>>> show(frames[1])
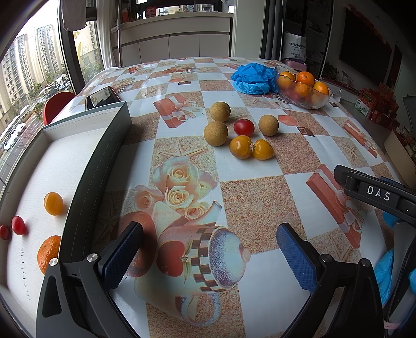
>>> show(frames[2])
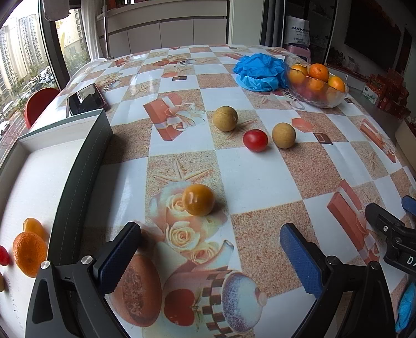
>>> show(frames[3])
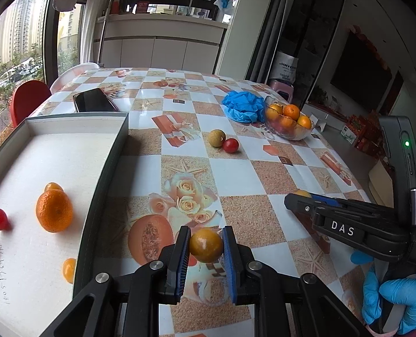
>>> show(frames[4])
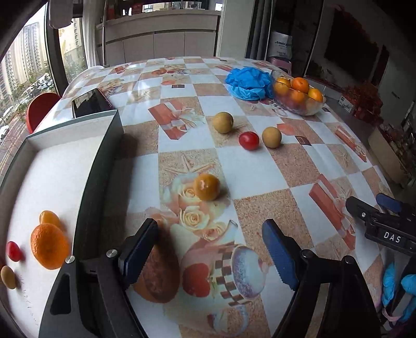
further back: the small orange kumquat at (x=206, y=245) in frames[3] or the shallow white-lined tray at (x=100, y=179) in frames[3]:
shallow white-lined tray
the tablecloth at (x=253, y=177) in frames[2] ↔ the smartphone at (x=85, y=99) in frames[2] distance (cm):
31.2
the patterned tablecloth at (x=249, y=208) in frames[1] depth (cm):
12.5
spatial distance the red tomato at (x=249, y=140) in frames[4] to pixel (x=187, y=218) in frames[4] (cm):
10.4
